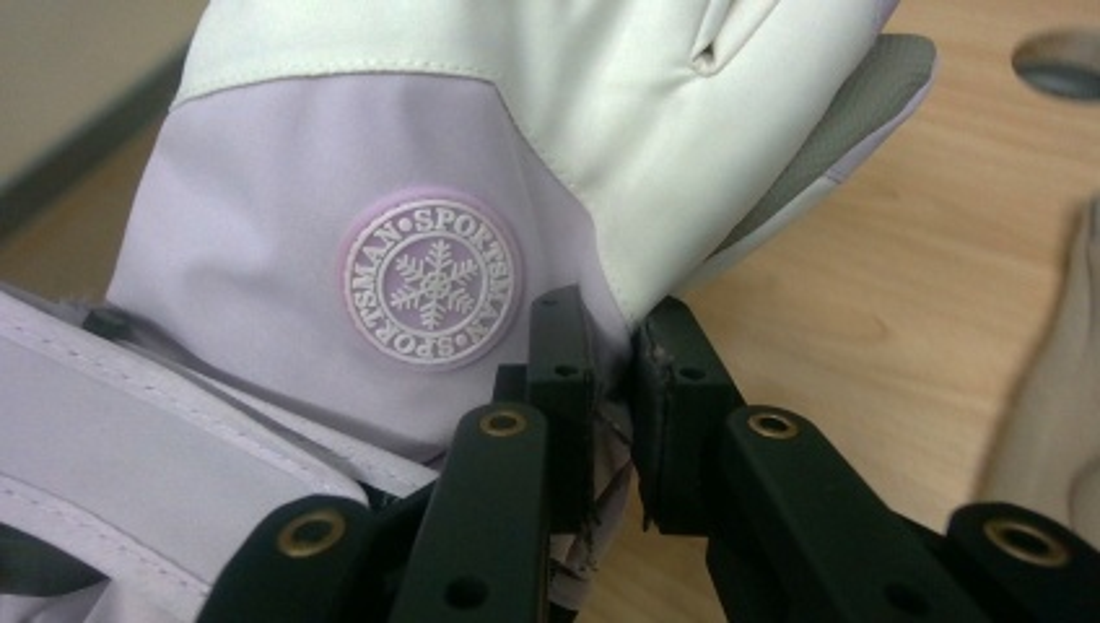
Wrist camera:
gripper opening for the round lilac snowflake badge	2.7 centimetres
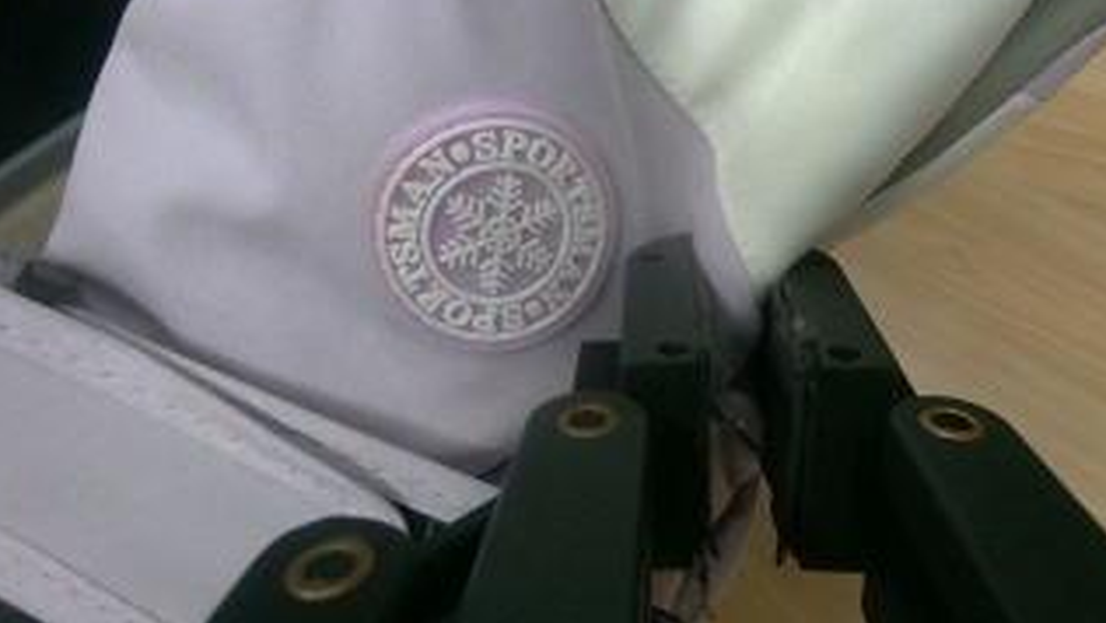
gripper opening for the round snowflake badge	2.7 centimetres
